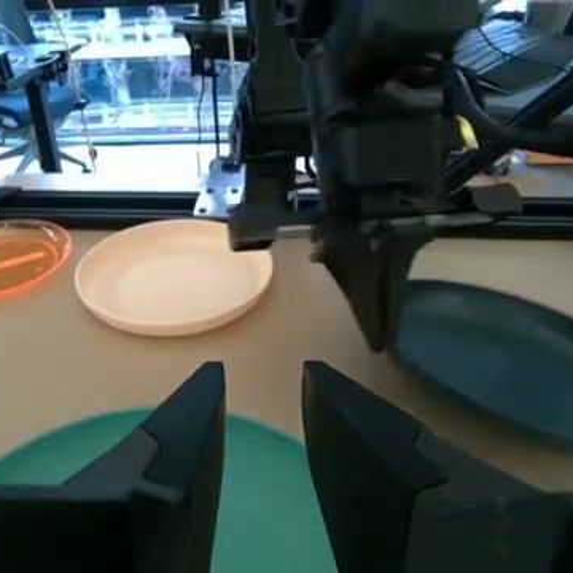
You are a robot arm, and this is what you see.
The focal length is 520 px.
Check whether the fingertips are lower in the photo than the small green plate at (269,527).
No
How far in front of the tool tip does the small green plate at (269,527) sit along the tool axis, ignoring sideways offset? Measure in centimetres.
11.7 cm
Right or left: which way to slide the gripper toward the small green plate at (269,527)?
Right
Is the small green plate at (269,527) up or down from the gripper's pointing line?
Down
